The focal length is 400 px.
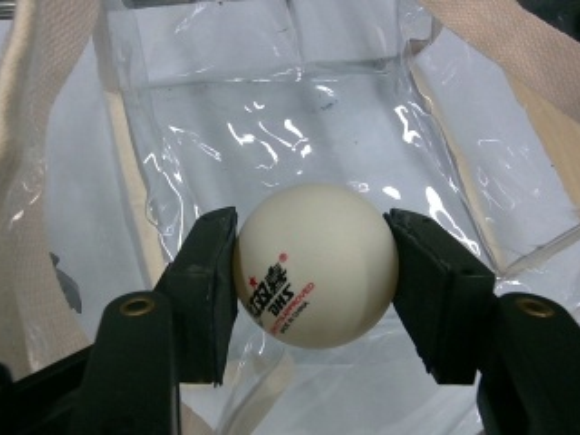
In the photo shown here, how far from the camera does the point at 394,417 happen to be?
248 millimetres

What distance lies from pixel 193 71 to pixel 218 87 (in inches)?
0.86

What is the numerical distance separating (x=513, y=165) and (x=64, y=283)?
34.0 cm

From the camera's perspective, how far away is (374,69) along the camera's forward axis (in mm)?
331

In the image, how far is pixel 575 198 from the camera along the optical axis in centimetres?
36.3

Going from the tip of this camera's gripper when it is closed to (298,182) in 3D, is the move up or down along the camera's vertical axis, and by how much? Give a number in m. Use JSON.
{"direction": "up", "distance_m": 0.032}

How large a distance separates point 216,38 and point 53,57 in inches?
8.24

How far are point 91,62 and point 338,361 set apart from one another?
0.27 meters

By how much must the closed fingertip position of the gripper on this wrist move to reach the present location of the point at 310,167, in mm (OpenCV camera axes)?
(9, -43, 178)

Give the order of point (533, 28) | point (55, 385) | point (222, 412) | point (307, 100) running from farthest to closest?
point (307, 100)
point (222, 412)
point (533, 28)
point (55, 385)

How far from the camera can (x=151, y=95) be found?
0.914 ft

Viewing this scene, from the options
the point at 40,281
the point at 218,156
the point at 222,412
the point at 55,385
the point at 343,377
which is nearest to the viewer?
the point at 55,385

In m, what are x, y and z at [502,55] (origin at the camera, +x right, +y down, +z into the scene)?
(0.106, -0.081, 0.197)

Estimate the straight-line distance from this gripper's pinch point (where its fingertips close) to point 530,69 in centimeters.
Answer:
15.4

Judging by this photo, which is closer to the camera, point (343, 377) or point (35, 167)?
point (35, 167)

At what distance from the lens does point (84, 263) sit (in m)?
0.23

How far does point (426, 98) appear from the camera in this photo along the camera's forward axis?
33.3cm

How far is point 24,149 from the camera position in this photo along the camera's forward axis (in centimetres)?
8.2

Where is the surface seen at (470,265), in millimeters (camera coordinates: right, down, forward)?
(33, 9, 72)

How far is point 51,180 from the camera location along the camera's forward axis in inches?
9.64

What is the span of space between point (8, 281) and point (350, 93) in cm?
29.1

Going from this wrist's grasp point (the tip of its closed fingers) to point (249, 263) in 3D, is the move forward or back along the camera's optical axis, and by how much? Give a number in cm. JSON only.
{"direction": "back", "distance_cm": 3.1}

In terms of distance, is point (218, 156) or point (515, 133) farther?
point (515, 133)

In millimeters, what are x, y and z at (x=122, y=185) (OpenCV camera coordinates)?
(-109, -21, 253)

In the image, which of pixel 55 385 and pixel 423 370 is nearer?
pixel 55 385

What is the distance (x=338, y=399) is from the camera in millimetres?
244

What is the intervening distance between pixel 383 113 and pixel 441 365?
0.902 ft
